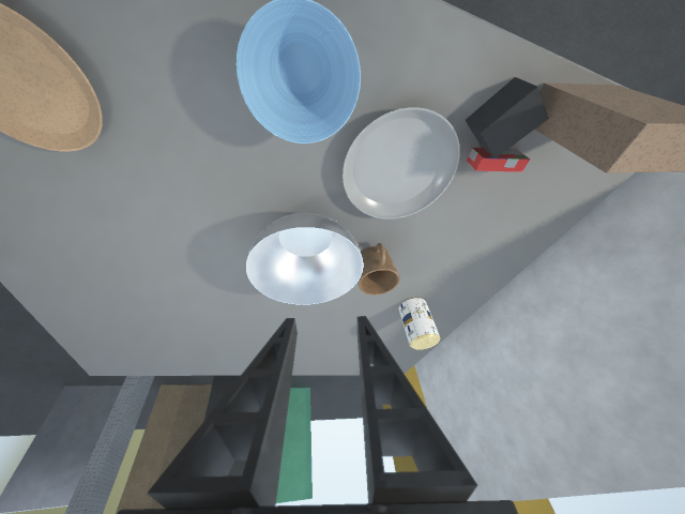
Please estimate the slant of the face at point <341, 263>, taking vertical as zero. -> 33 deg
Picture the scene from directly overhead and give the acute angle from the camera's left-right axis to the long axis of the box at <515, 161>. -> 5 deg
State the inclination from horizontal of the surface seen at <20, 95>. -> 0 deg
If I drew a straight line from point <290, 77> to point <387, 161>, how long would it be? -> 17 centimeters
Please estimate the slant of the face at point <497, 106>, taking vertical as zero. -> 0 deg
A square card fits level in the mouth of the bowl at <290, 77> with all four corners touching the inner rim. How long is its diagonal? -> 12 centimeters
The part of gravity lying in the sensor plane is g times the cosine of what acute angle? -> 44 deg
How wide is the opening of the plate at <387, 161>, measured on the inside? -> 17 centimeters
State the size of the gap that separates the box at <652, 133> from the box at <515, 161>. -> 4 centimeters
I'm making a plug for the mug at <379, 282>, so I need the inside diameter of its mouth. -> 7 centimeters
